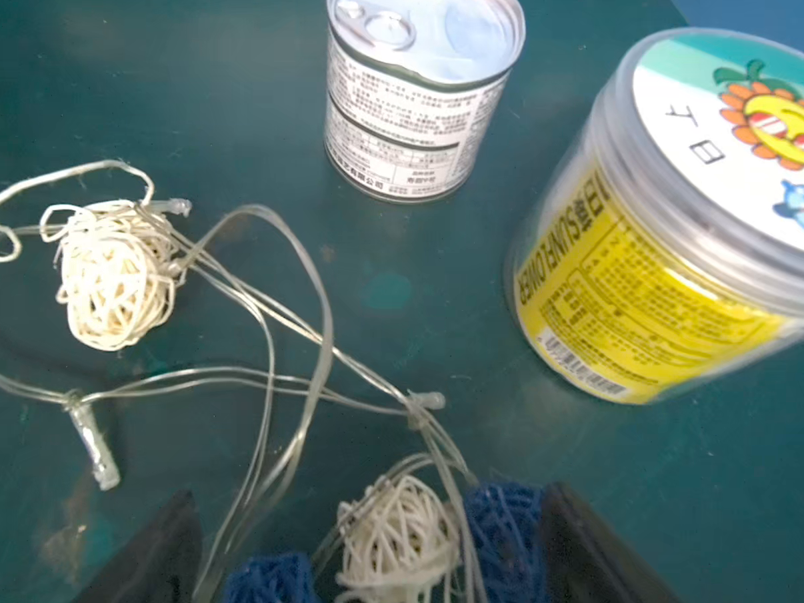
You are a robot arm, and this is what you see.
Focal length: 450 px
Would you say the silver can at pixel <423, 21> is less than 7 centimeters from the gripper's fingertips?
A: No
B: Yes
-> A
What left-right and up-down translation of the end effector aligns it with the blue ball at pixel <277, 577>, leaving depth alone?
A: 2.6 centimeters left / 2.9 centimeters down
B: 2.6 centimeters right / 2.9 centimeters up
C: 2.6 centimeters left / 2.9 centimeters up
D: 2.6 centimeters right / 2.9 centimeters down
-> A
find the forward offset of the blue ball at pixel <277, 577> from the fingertips along the gripper's axis
-> 0.7 centimeters
